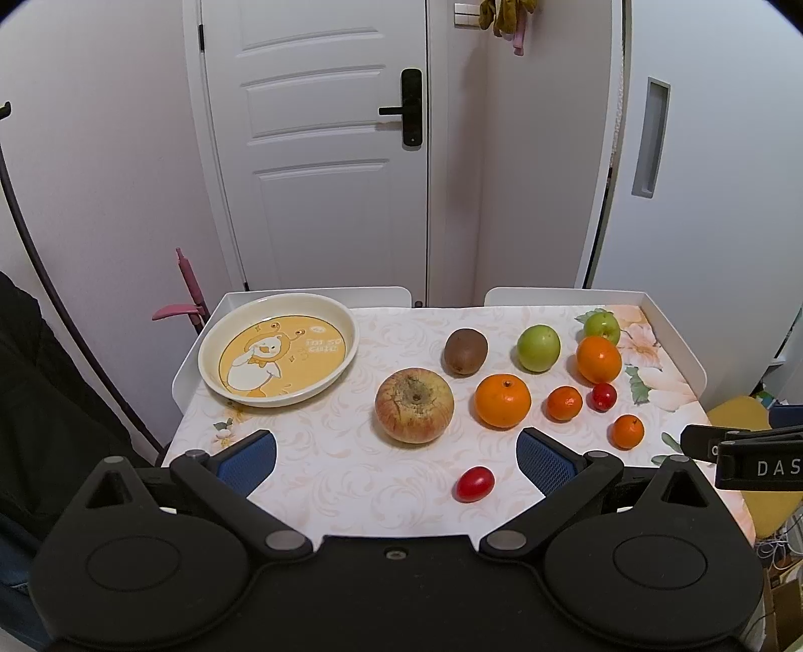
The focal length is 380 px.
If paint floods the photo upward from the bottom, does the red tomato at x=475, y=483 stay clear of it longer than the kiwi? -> No.
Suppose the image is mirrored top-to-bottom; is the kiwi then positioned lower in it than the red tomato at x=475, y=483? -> Yes.
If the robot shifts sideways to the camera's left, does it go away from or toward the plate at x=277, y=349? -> Toward.
